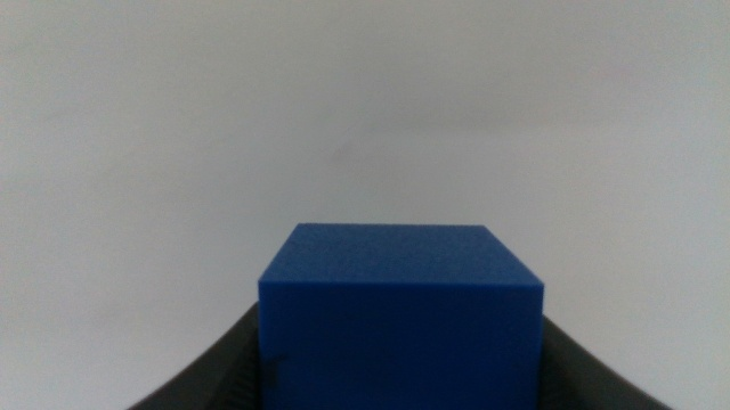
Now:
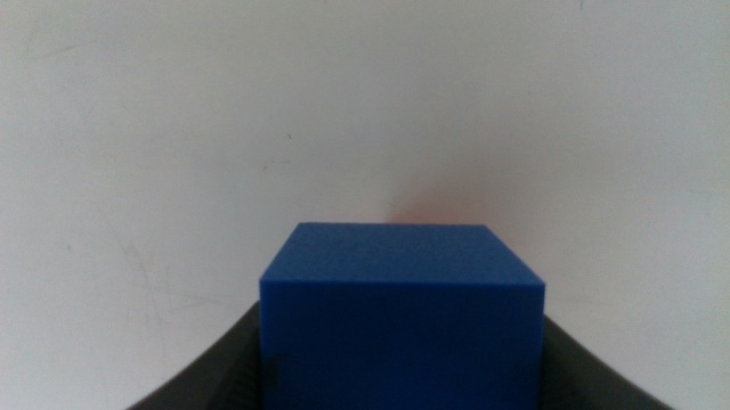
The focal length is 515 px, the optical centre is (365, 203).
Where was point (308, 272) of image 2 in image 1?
on the gripper
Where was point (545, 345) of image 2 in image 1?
on the gripper
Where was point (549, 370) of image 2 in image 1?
on the gripper
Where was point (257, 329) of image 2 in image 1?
on the gripper
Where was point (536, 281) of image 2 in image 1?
on the gripper
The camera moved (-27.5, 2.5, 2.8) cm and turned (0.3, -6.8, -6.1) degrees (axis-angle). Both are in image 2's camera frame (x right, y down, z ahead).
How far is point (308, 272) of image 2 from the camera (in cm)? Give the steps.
In image 1: it moves with the camera, so can't triangulate
Estimated depth ≈ 11.0 cm
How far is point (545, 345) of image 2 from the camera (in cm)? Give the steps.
In image 1: it moves with the camera, so can't triangulate
Estimated depth ≈ 9.8 cm
